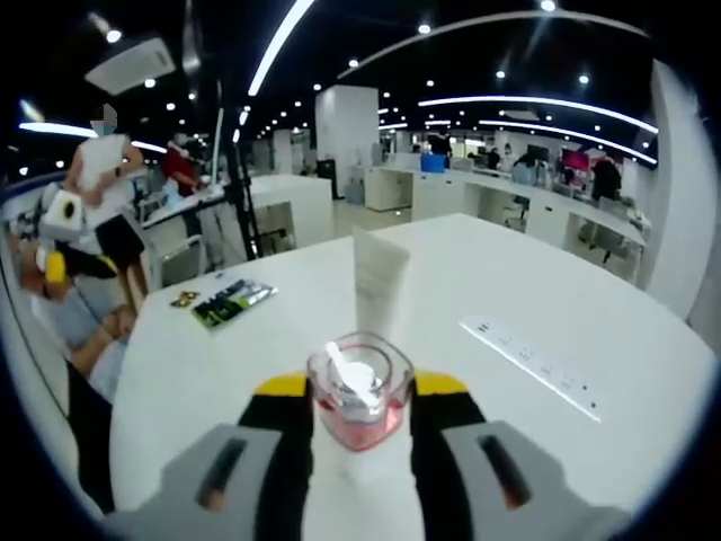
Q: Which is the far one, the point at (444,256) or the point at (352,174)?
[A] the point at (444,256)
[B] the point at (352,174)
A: [B] the point at (352,174)
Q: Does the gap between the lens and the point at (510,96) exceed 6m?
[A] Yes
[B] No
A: [B] No
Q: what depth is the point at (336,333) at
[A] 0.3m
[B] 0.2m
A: [A] 0.3m
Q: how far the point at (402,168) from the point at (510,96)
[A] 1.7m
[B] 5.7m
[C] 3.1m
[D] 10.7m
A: [C] 3.1m
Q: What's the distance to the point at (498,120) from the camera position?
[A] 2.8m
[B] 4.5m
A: [B] 4.5m
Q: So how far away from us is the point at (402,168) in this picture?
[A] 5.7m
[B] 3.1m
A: [B] 3.1m
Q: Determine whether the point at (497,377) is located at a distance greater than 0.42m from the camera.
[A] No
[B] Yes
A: [A] No
